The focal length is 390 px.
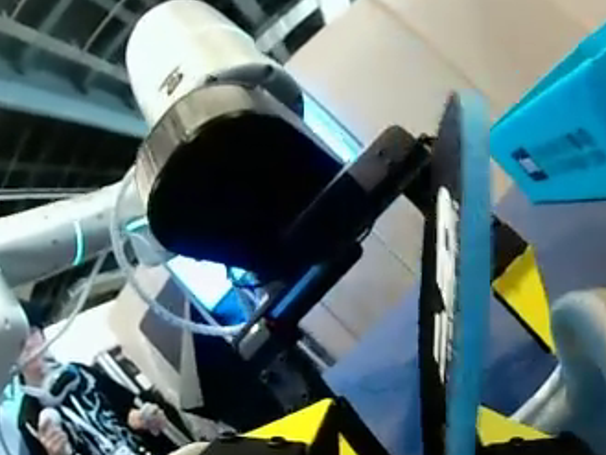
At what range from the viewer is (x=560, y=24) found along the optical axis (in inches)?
63.18

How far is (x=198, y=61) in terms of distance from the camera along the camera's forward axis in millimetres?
214

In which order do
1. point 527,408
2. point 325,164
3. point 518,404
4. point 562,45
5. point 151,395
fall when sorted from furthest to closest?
point 151,395 > point 562,45 > point 518,404 > point 325,164 > point 527,408

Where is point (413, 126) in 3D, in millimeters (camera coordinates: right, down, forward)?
(540, -523, 1868)

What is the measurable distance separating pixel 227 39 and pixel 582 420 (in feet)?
0.900

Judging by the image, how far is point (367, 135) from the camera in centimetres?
192.5

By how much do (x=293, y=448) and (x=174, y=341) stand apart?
103.43 inches

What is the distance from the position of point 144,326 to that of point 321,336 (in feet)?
4.369

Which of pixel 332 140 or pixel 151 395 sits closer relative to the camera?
pixel 332 140

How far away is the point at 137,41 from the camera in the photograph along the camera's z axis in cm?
27.4

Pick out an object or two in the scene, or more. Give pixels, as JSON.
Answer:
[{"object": "insole", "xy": [450, 363]}]

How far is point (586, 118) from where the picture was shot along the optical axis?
272 millimetres

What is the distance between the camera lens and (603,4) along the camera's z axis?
53.69 inches

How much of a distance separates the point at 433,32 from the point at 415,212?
38.82 inches

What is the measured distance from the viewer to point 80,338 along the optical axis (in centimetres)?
259.9

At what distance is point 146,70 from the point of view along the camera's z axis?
0.247 metres

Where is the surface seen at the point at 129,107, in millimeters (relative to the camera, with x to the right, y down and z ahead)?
(-2777, -1853, 5446)

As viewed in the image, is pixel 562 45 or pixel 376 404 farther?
pixel 562 45
